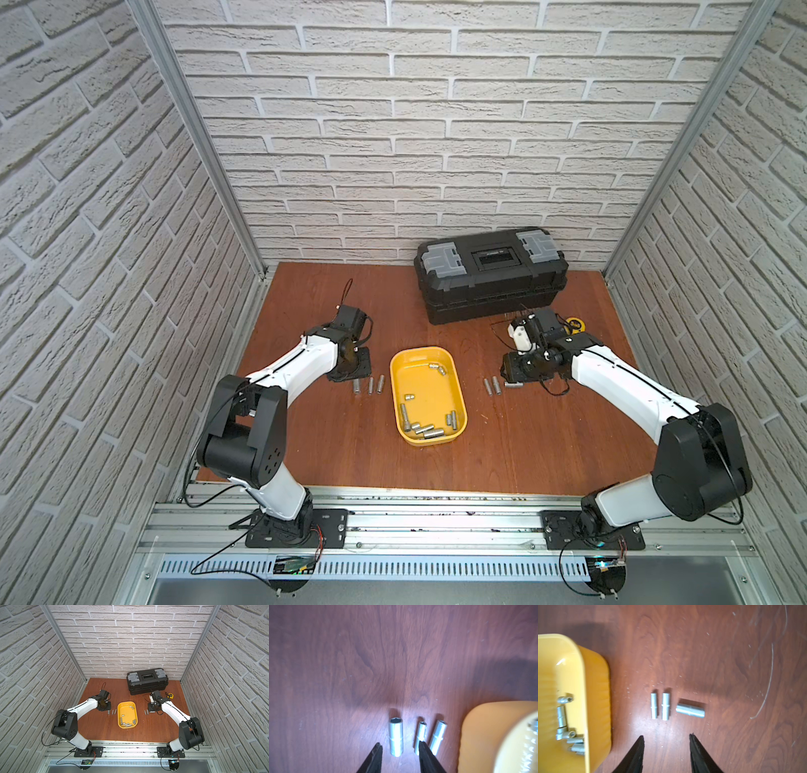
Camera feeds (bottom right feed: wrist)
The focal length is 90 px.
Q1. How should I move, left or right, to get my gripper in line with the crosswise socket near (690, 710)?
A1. Right.

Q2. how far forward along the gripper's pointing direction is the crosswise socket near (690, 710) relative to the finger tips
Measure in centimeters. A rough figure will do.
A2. 7 cm.

